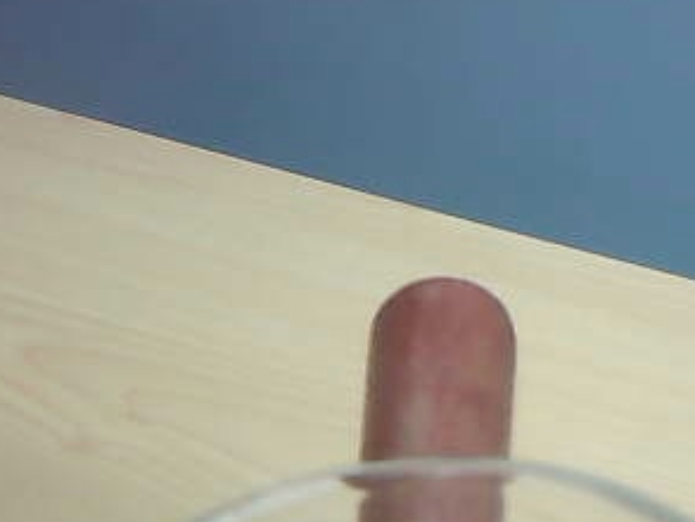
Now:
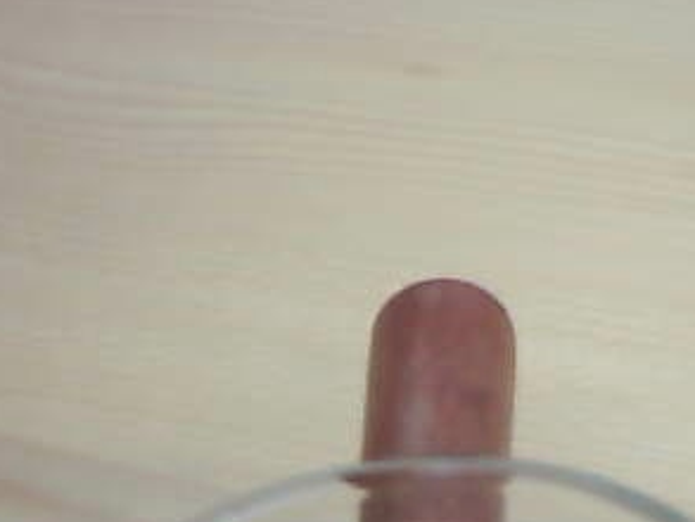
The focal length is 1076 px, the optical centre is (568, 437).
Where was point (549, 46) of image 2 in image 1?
[648, 494]
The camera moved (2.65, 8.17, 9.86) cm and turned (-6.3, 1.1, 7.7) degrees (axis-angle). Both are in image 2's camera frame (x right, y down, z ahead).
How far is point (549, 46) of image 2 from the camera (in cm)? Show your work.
Same point in image 1: (648, 494)
Lens distortion: small
Without the rotation = (648, 494) rotated by (6.3, -1.1, -7.7) degrees = (626, 366)
Disparity in y = 366 - 46 = 320 px
Pixels from centre = 366 - 437 = -71 px
Depth = (focal length * move down - pixels from centre * move ahead) / disparity = (1076 * 8.17 - (-71) * 9.86) / 320 = (8790.92 - (-700.06)) / 320 = 9490.98 / 320 = 29.7 cm
